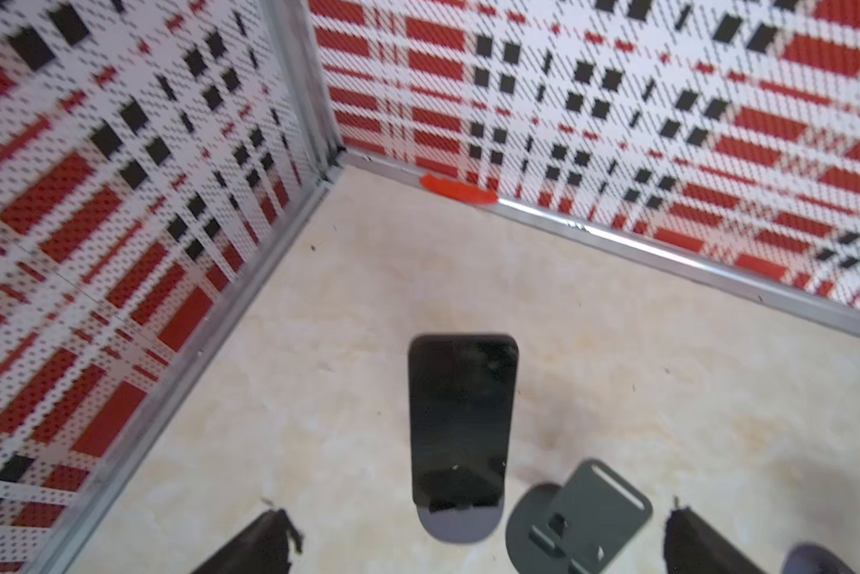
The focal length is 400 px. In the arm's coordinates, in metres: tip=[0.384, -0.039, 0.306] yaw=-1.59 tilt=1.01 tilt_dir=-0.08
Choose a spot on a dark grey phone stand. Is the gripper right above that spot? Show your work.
Dark grey phone stand: at (572, 524)
Going straight down, the gripper lands at: (440, 557)
Error right in the picture ≈ 0.095 m
Error up in the picture ≈ 0.018 m
Picture right, in the arm's axes = (cos(yaw), sin(yaw)) = (cos(-1.59), sin(-1.59)) = (-0.019, -1.000)
Picture up, in the arm's axes = (-sin(yaw), cos(yaw)) = (1.000, -0.019)
Move = error right · picture right + error up · picture up = 0.095 · (-0.019, -1.000) + 0.018 · (1.000, -0.019) = (0.016, -0.095) m
Target = tip + move = (0.384, -0.039) + (0.016, -0.095) = (0.400, -0.134) m
Distance to move = √(0.016² + (-0.095)²) = 0.096 m
Lined up (within 0.02 m)? 0.096 ≥ 0.02, so no
